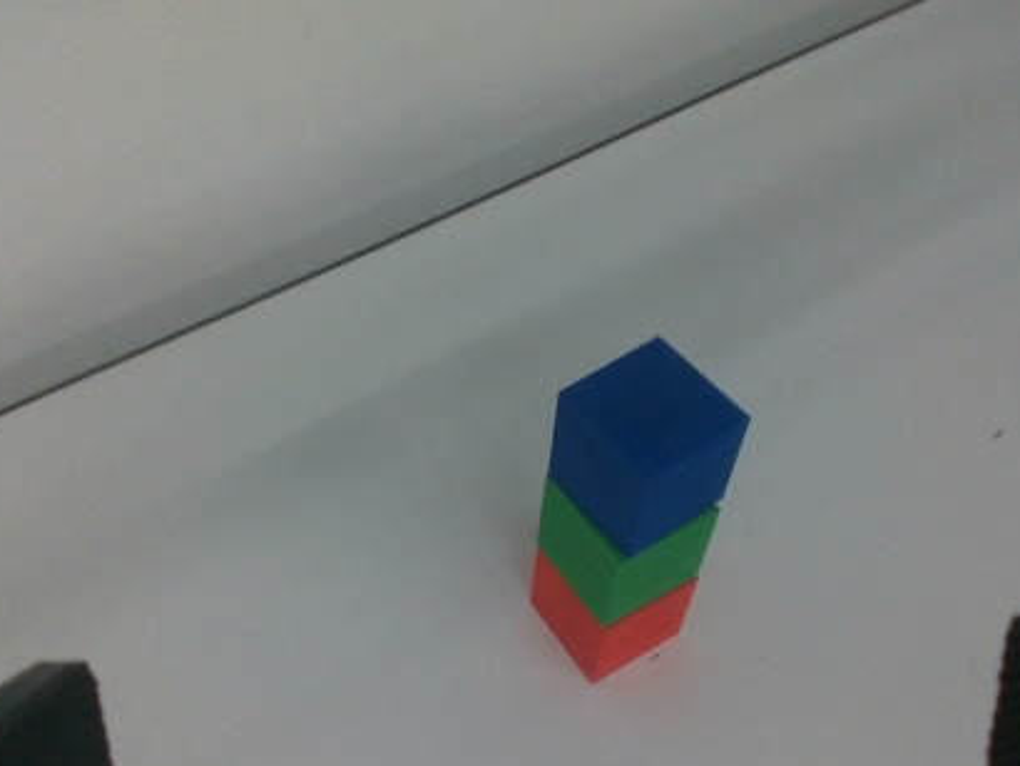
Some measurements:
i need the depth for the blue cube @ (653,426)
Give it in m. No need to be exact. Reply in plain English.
Looking through the camera, the blue cube @ (653,426) is about 0.39 m away.
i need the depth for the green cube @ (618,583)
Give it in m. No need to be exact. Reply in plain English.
Looking through the camera, the green cube @ (618,583) is about 0.43 m away.
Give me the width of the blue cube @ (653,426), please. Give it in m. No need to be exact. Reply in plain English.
The blue cube @ (653,426) has a width of 0.07 m.
